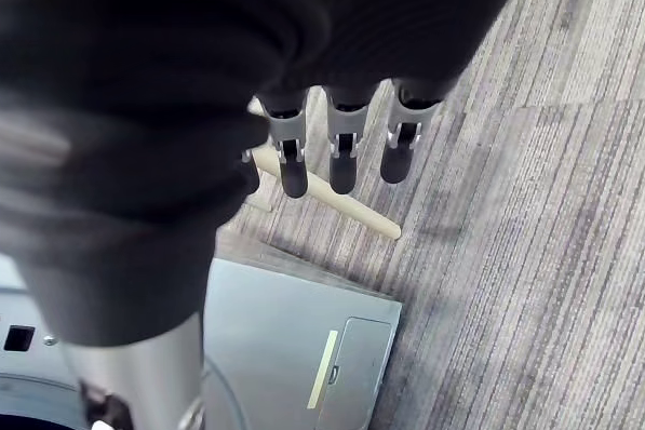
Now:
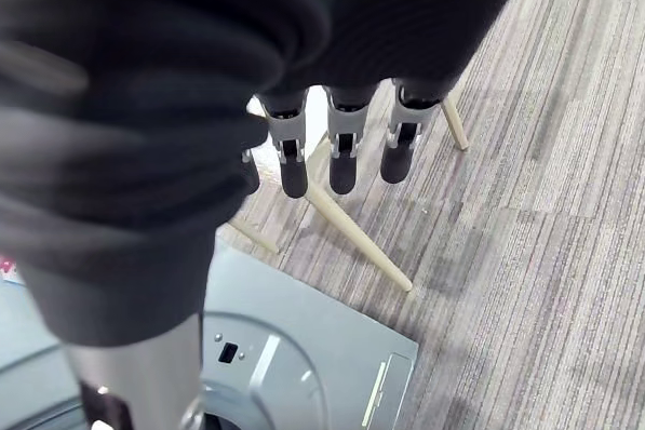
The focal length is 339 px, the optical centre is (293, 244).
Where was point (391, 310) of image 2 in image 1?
[379, 264]
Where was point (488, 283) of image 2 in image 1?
[495, 217]
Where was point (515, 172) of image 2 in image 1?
[538, 53]
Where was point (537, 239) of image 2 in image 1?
[566, 145]
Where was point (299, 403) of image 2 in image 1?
hidden
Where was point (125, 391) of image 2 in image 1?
on the gripper
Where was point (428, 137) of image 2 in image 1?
hidden
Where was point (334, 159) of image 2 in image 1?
on the gripper
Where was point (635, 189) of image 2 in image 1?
out of view
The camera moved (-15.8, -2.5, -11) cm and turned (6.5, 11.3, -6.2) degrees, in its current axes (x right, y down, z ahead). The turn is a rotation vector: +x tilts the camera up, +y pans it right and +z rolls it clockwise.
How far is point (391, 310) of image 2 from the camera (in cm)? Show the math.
Same point in image 1: (379, 264)
Lens distortion: small
Corrected for the turn = (379, 264) rotated by (-6.5, -11.3, 6.2) degrees = (306, 307)
Parallax in x = 306 - 391 = -85 px
Pixels from centre = 306 - 293 = 13 px
Depth = (focal length * move right - pixels from centre * move ahead) / parallax = (339 * (-15.8) - 13 * (-11)) / (-85) = (-5356.2 - (-143)) / (-85) = -5213.2 / (-85) = 61.3 cm
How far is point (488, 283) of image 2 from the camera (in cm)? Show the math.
Same point in image 1: (495, 217)
Lens distortion: small
Corrected for the turn = (495, 217) rotated by (-6.5, -11.3, 6.2) degrees = (413, 273)
Parallax in x = 413 - 488 = -75 px
Pixels from centre = 413 - 293 = 120 px
Depth = (focal length * move right - pixels from centre * move ahead) / parallax = (339 * (-15.8) - 120 * (-11)) / (-75) = (-5356.2 - (-1320)) / (-75) = -4036.2 / (-75) = 53.8 cm
